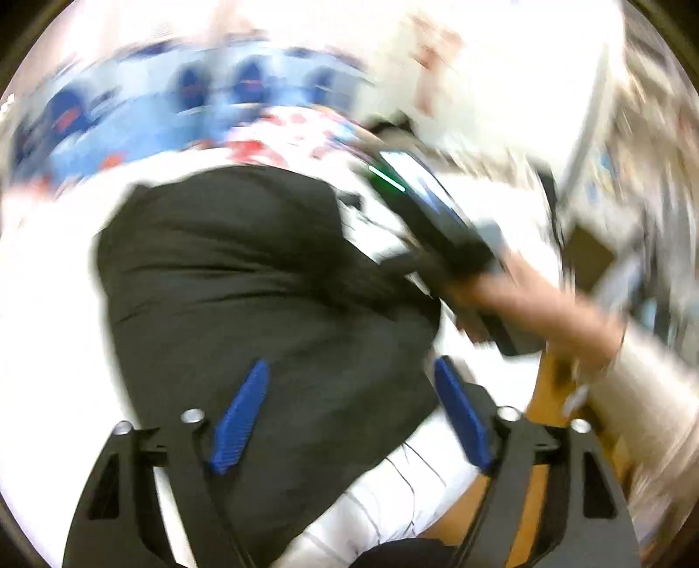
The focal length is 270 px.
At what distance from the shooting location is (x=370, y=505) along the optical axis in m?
0.177

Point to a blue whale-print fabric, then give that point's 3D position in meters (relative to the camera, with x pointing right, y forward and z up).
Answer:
(184, 101), at (-0.607, 0.658, 0.694)

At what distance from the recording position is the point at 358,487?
18.8 centimetres

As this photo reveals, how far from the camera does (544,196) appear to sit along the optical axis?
0.799 metres

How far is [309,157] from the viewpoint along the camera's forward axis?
0.774 metres

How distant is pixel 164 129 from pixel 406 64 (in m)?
1.246

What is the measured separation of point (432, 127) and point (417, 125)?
0.299 ft

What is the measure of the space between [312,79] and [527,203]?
3.367ft

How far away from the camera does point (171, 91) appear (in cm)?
59.1

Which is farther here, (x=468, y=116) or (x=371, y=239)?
(x=468, y=116)

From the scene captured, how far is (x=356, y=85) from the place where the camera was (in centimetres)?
111.0

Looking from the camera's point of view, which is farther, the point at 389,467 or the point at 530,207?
the point at 530,207

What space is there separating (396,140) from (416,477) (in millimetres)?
908

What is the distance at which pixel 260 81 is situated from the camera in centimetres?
71.5

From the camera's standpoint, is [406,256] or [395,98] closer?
[406,256]

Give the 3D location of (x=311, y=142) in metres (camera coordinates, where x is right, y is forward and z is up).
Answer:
(-0.126, 0.777, 0.484)

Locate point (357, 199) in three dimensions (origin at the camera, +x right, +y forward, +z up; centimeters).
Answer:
(1.8, 65.5, 23.2)

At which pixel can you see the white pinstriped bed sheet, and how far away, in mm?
[393,485], 194 mm

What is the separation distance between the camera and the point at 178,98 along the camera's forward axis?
0.634 m
